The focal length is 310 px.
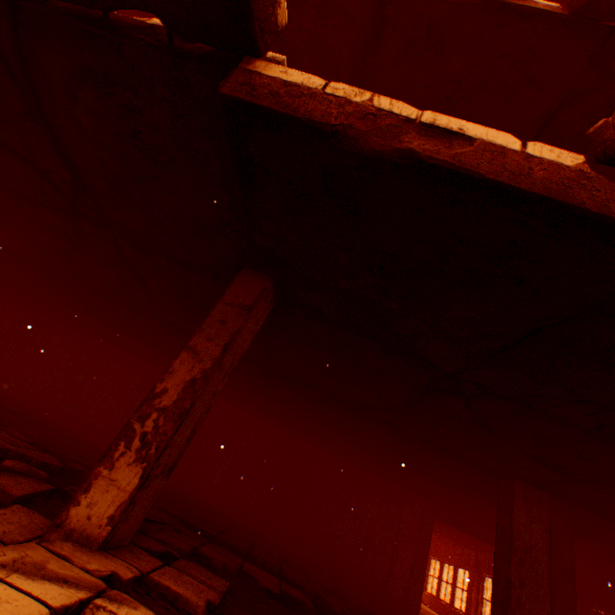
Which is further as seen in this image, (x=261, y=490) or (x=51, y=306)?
(x=51, y=306)

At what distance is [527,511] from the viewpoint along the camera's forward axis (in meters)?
4.95

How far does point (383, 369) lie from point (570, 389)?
2040 millimetres

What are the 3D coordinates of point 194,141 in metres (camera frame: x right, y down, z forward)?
(-0.95, -1.39, 2.57)

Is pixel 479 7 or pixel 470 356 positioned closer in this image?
pixel 470 356

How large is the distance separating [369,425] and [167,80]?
6030 millimetres

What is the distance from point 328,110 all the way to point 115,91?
6.66ft

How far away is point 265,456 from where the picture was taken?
31.2 ft

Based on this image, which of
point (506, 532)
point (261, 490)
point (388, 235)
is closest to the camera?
point (388, 235)

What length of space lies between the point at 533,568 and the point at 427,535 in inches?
198

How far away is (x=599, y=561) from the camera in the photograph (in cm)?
695

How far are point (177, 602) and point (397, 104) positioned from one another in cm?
350

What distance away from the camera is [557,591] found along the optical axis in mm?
4434

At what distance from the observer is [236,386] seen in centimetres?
809

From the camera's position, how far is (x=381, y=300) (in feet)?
9.09

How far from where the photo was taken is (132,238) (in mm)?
4305

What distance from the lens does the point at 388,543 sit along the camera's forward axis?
340 inches

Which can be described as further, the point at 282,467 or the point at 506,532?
the point at 282,467

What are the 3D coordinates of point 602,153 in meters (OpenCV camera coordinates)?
(1.53, -0.80, 1.60)

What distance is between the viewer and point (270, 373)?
6.16 meters

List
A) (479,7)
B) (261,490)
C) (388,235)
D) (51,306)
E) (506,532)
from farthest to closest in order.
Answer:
(51,306)
(261,490)
(506,532)
(479,7)
(388,235)

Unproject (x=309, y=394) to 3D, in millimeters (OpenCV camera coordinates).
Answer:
(48, 1747, 6176)

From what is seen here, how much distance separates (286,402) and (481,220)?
6382 mm
